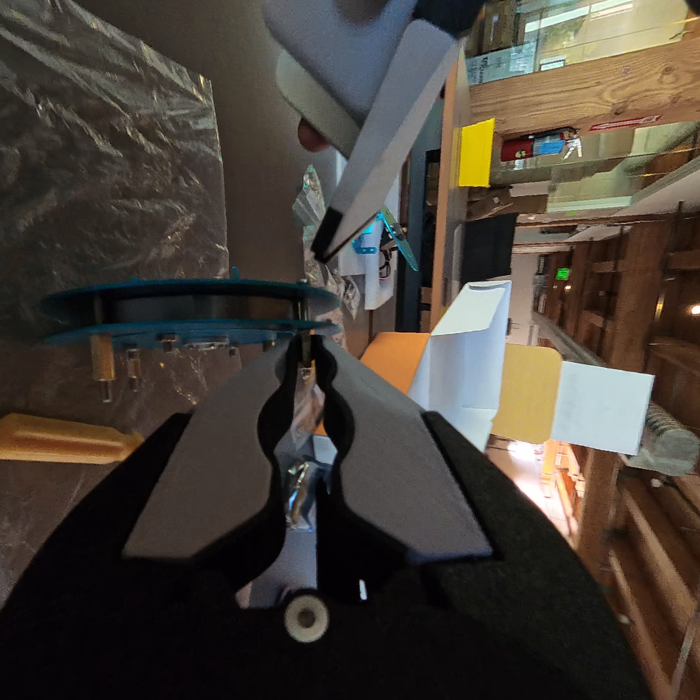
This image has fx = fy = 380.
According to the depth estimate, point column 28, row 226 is 0.14 metres from the camera.
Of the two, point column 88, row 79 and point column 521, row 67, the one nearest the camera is point column 88, row 79.
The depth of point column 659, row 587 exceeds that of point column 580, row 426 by 3.86 metres.
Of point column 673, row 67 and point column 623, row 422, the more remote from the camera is point column 673, row 67.
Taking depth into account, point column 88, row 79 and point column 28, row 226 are 0.08 metres apart.
